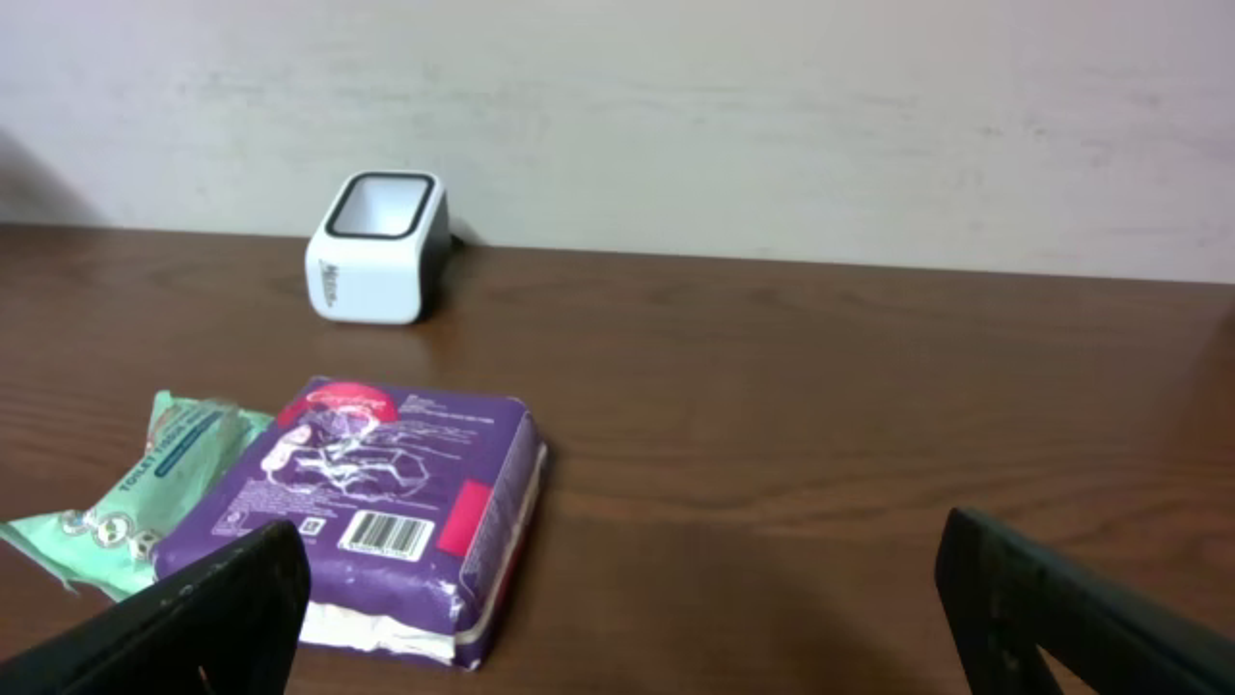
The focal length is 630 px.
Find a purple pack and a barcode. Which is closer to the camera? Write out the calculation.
Purple pack: at (396, 470), depth ≈ 26.2 cm
Barcode: at (383, 533), depth ≈ 23.4 cm
Comparison: 23.4 < 26.2
Closer to the camera: barcode
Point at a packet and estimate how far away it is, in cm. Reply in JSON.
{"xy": [91, 543], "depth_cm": 25.2}
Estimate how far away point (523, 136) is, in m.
0.55
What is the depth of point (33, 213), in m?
0.63
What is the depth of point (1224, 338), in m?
0.47
